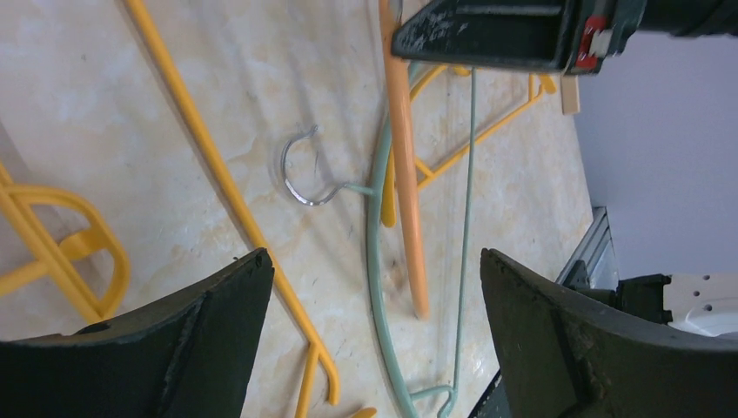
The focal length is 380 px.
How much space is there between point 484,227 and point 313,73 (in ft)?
0.842

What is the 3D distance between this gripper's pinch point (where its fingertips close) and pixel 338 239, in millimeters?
125

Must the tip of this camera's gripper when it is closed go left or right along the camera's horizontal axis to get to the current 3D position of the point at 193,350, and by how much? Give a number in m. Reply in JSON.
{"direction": "left", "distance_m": 0.041}

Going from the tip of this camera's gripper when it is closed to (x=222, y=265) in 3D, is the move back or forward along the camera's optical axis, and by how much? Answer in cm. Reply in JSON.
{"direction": "forward", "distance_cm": 6.2}

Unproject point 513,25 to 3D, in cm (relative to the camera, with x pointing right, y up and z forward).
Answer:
(6.4, 8.5, 17.2)

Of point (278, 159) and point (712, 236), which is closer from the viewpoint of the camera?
point (278, 159)

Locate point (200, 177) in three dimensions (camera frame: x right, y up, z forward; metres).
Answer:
(-0.096, 0.018, 0.206)

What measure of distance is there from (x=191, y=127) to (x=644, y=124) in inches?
30.68

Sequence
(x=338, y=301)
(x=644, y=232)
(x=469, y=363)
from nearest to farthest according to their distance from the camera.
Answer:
(x=338, y=301) < (x=469, y=363) < (x=644, y=232)

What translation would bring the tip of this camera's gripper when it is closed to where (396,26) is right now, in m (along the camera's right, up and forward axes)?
(0.011, 0.113, 0.044)

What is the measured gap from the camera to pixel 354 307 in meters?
0.278

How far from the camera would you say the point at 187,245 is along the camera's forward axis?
19.8 centimetres

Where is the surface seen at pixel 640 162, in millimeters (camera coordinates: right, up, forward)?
(510, 90, 716)

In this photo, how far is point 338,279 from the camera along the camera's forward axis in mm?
270

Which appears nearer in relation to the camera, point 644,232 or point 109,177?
point 109,177

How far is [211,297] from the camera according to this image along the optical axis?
0.095 meters

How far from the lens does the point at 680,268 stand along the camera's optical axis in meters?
0.738

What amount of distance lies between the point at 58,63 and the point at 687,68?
32.44 inches

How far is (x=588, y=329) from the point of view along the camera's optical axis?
0.240 ft

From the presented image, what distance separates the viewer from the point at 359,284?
0.930 ft

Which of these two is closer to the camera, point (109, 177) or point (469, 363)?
point (109, 177)

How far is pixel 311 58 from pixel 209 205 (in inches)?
5.08

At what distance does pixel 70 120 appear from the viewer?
0.547 feet

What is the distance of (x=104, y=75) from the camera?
6.97 inches

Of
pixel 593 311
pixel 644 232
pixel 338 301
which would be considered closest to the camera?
pixel 593 311

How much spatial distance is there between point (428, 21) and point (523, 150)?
0.375 meters

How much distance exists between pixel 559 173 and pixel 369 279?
455 mm
